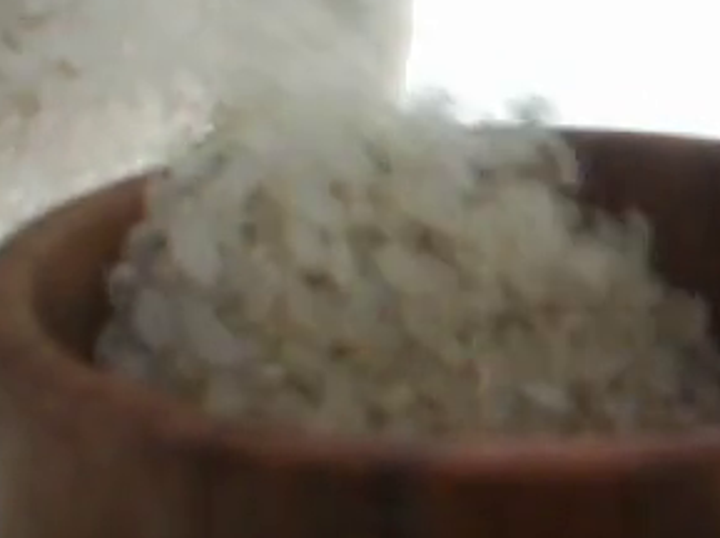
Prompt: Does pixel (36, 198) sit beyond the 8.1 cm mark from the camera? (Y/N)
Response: Y.

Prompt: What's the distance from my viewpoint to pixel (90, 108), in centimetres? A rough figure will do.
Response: Roughly 17 cm.

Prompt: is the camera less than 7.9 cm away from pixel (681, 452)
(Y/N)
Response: Y.

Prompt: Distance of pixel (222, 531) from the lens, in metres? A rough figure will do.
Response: Roughly 0.06 m.

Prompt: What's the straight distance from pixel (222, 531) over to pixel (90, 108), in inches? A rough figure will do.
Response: Roughly 5 in.

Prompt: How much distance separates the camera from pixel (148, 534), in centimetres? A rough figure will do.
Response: Roughly 7 cm.

